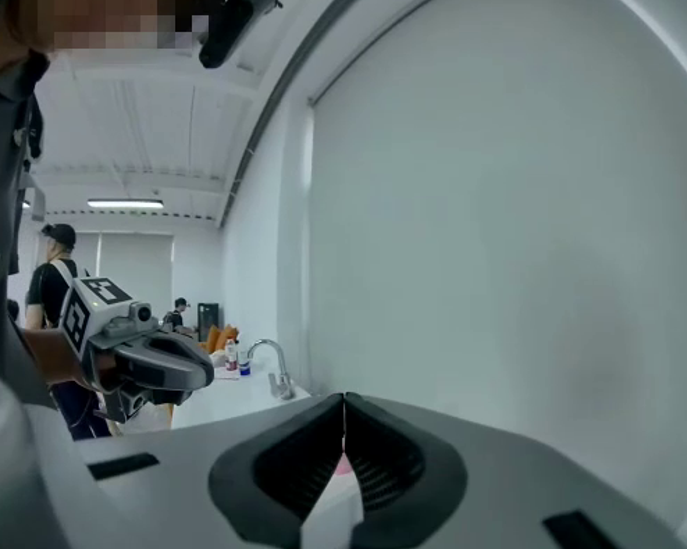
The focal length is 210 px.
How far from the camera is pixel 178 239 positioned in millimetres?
3548

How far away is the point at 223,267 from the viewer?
3.629 m

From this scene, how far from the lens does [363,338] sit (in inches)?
30.80

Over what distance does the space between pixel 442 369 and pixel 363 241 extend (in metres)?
0.525

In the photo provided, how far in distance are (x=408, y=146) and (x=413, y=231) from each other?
302 millimetres

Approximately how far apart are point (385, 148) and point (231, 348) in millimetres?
1187

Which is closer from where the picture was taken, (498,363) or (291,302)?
(498,363)

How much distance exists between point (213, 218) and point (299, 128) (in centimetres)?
367.6

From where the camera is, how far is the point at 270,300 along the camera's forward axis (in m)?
1.156

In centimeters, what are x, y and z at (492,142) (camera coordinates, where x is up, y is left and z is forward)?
(34.0, -37.4, 41.5)

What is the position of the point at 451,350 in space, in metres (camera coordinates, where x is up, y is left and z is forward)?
(-0.203, -0.289, 0.499)

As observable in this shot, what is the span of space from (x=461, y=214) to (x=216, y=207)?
4.104 meters

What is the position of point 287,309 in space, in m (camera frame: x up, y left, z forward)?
(-0.187, 0.306, 1.102)

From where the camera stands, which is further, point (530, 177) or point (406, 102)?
point (406, 102)

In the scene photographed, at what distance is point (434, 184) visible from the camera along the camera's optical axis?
1.832 ft

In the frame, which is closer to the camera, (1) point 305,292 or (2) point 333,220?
(2) point 333,220

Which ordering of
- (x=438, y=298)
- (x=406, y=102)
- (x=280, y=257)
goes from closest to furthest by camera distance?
(x=438, y=298), (x=406, y=102), (x=280, y=257)

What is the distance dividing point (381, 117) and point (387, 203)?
0.388 m

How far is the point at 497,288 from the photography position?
41.8 cm

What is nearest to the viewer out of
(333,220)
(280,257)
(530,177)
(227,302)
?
(530,177)

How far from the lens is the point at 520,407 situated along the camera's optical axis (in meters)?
0.334

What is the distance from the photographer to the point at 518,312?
0.375 meters

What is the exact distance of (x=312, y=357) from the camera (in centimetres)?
112.1
